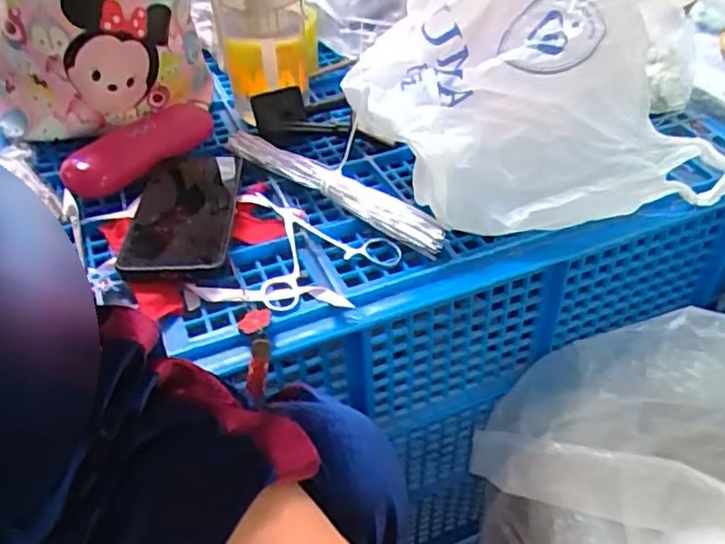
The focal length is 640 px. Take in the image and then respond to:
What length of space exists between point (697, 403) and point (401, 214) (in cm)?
26.5

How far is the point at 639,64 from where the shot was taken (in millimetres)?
461

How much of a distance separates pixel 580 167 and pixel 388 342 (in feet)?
0.647

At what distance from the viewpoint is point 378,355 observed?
495 mm

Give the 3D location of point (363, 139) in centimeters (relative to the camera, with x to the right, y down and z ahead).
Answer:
(0.1, -12.7, 61.3)

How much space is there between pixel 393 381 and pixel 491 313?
9.8cm

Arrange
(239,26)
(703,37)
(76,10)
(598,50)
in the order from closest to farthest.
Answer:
(598,50) < (76,10) < (239,26) < (703,37)

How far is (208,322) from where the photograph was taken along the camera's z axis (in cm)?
45.4

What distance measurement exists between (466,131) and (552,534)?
320 millimetres

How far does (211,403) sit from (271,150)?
31.7cm

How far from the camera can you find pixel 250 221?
534 mm

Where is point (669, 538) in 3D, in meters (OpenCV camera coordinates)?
(0.240, 0.209, 0.495)

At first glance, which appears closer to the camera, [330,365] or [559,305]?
[330,365]

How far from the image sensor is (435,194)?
0.496m

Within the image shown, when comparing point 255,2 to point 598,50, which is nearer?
point 598,50

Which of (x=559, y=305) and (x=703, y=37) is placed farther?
(x=703, y=37)

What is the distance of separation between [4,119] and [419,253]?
0.410 metres

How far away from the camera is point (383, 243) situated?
19.71 inches

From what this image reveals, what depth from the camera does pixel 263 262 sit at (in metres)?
0.501

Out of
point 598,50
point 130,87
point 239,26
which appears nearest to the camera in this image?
point 598,50

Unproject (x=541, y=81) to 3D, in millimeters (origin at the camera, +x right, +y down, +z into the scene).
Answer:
(133, -141, 473)

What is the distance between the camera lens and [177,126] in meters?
0.594

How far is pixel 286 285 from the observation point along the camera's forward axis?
47.4cm
